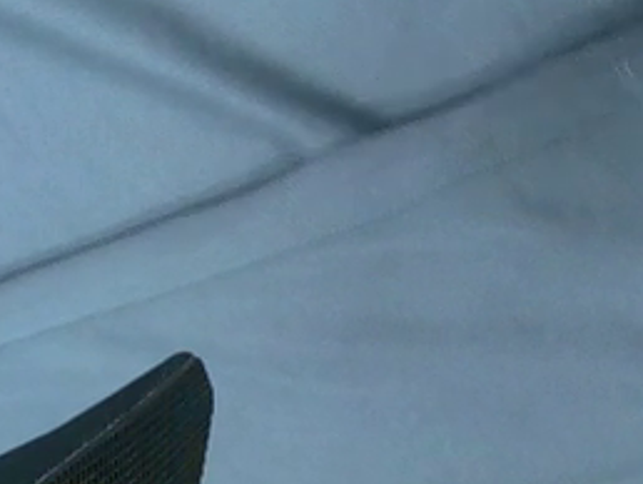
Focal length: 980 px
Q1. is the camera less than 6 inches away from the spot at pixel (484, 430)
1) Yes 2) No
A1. 2

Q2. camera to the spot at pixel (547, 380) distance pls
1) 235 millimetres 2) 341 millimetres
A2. 1

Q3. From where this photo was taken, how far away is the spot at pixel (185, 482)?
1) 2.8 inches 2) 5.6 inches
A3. 2

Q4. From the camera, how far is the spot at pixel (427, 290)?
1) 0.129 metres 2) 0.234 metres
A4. 2

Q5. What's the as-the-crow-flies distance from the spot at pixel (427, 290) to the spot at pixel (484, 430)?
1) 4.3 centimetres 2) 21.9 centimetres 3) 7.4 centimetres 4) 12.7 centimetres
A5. 1

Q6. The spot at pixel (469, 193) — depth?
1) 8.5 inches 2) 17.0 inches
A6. 1

